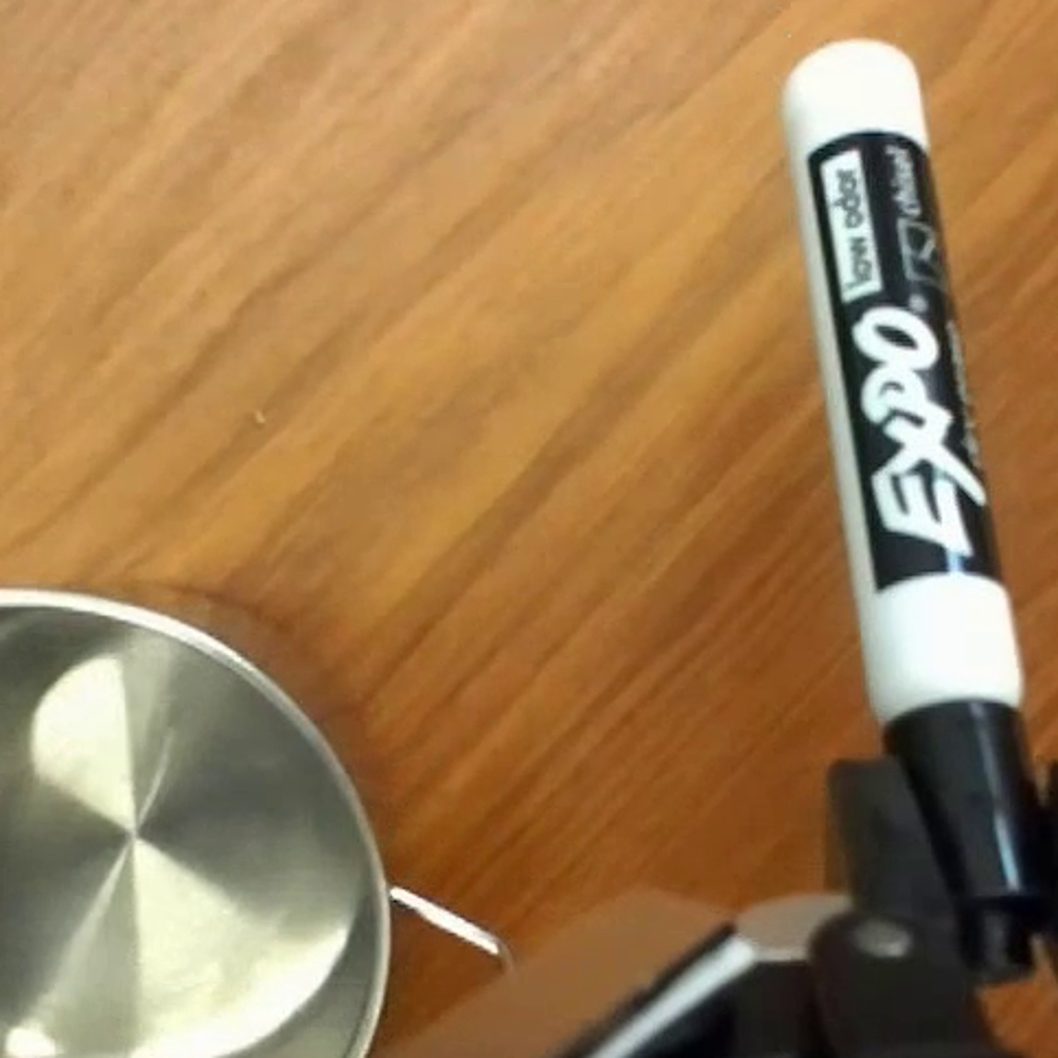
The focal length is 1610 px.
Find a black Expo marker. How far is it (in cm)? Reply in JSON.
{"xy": [929, 594], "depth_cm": 17.8}
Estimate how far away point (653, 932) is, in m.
0.126
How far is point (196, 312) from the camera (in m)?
0.287
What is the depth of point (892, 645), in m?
0.179
